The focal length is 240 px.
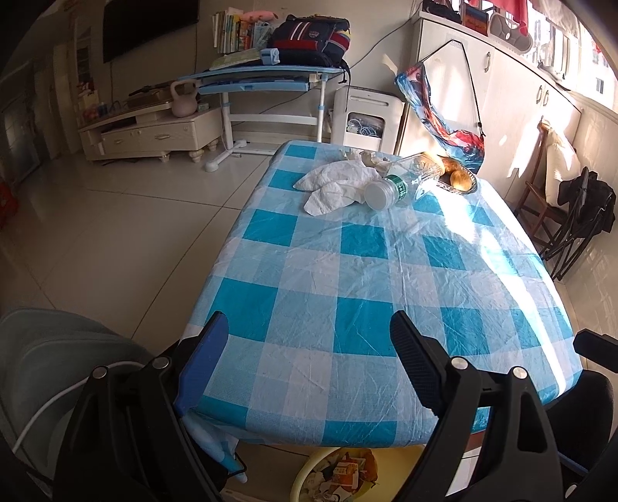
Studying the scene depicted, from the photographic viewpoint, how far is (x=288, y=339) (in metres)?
0.183

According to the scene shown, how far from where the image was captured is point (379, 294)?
0.219 meters

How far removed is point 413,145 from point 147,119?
167.7 cm

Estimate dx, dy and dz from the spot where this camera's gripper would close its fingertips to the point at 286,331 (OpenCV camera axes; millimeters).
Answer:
(-17, 32, 57)

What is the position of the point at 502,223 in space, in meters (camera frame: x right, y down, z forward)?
(0.354, -0.049, 0.323)

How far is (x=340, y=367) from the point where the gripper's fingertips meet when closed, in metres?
0.071

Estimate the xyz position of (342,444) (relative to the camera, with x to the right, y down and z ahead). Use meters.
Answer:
(0.025, 0.139, 0.127)

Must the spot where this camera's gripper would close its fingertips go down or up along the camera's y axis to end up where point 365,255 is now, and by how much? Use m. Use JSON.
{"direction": "up", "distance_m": 0.030}

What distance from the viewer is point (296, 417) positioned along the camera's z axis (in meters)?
0.138

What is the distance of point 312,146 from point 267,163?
943mm

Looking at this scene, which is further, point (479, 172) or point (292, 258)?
point (479, 172)

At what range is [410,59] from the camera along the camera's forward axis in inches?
34.42

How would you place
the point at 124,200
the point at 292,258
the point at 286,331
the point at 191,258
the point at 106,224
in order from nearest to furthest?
the point at 286,331 < the point at 292,258 < the point at 191,258 < the point at 106,224 < the point at 124,200

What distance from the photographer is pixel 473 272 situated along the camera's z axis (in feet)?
0.801

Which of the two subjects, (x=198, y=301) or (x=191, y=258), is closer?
(x=198, y=301)

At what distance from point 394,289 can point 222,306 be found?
164 millimetres

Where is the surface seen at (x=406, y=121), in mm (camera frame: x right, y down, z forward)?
(508, -659, 1014)

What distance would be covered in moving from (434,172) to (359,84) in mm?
1165

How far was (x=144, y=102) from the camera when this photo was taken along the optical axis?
1.118 m

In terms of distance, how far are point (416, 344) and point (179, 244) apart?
3.055ft

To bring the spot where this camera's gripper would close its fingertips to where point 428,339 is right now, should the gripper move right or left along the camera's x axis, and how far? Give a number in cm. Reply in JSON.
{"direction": "right", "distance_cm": 5.0}

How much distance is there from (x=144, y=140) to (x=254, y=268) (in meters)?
1.662

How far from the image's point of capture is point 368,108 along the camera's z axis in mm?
1019

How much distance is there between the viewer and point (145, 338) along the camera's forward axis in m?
0.559

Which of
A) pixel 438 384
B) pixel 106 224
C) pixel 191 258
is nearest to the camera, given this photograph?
pixel 438 384

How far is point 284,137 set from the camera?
1.429 metres

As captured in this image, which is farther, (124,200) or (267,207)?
(124,200)
